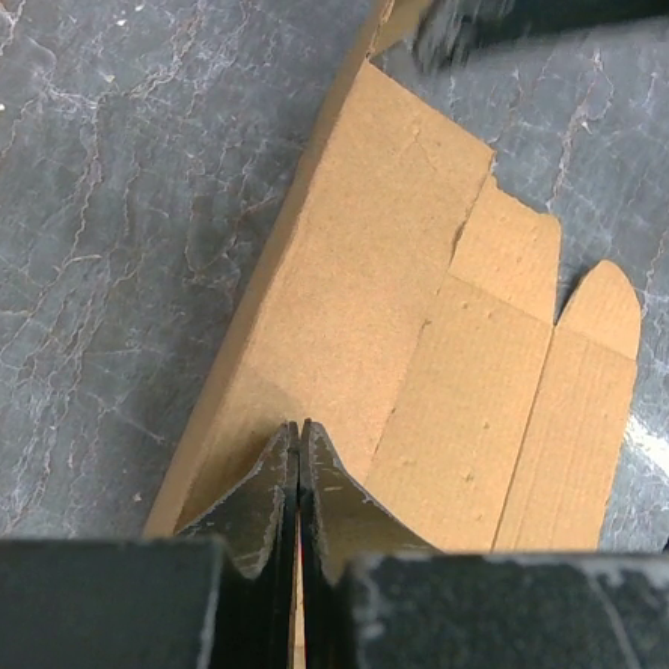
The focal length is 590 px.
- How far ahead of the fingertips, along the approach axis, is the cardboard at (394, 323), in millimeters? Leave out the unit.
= 34
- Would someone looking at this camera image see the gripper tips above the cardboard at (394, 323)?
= no
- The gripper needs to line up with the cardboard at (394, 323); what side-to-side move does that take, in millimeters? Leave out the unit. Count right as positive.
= +27
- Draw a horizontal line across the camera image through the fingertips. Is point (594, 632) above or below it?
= below
